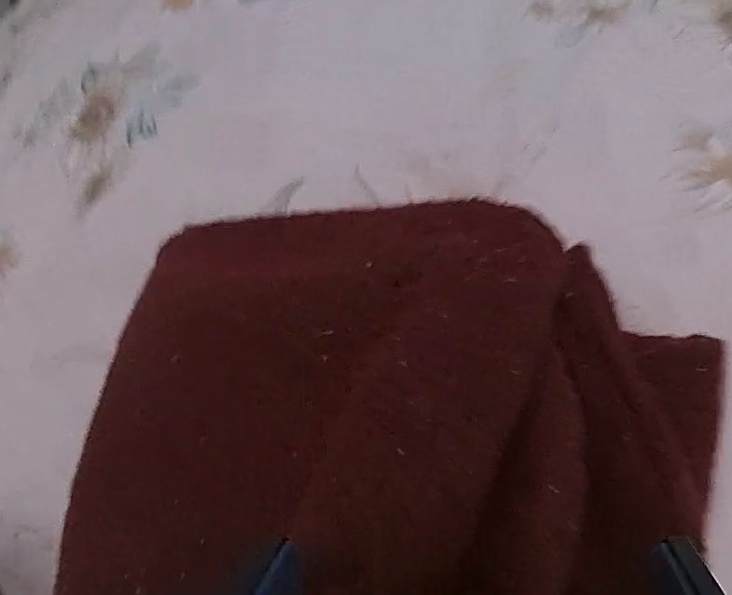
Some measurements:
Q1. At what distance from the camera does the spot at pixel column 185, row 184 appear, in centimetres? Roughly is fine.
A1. I'd say 40 centimetres.

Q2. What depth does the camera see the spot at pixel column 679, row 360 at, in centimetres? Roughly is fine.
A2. Roughly 21 centimetres.

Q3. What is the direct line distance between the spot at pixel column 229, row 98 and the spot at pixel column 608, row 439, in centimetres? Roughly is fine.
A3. I'd say 38 centimetres.

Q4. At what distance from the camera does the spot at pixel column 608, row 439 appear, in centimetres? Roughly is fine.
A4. Its depth is about 20 centimetres.

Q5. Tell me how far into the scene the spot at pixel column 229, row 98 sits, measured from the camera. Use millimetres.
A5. The depth is 436 millimetres.

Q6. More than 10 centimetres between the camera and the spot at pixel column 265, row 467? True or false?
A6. True

